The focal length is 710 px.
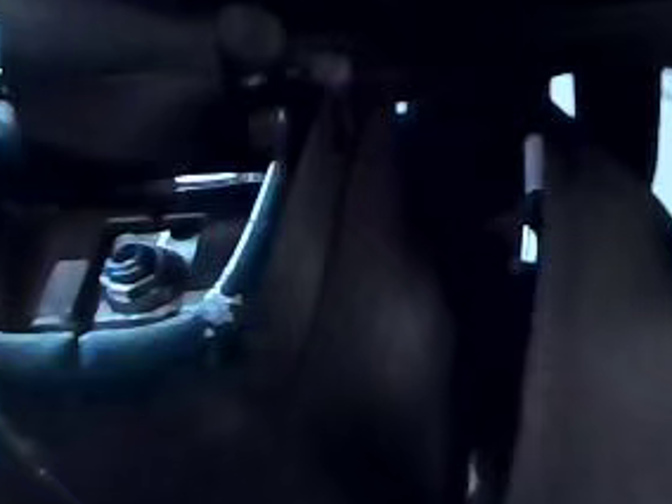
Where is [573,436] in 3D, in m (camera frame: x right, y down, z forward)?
(0.020, 0.016, 0.059)

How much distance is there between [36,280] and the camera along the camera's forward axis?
68 millimetres

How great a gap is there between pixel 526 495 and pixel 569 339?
0.01 metres

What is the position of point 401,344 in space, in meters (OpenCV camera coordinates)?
(0.006, 0.009, 0.071)

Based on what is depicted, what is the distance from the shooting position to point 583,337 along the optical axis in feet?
0.21

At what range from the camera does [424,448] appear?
0.07m

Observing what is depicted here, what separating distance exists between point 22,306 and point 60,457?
1.3cm

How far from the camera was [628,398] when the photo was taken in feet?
0.20

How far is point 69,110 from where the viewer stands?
0.07 meters

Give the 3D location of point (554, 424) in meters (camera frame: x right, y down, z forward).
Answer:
(0.019, 0.015, 0.060)

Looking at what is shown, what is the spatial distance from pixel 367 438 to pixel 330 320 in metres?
0.01

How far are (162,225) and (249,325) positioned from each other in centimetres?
1.5

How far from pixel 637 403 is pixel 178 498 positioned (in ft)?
0.14

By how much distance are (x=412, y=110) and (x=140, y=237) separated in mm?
29

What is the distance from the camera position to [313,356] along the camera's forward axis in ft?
0.21

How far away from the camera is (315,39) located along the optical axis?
63mm

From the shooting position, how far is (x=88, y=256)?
6.9 cm

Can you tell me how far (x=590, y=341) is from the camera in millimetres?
63
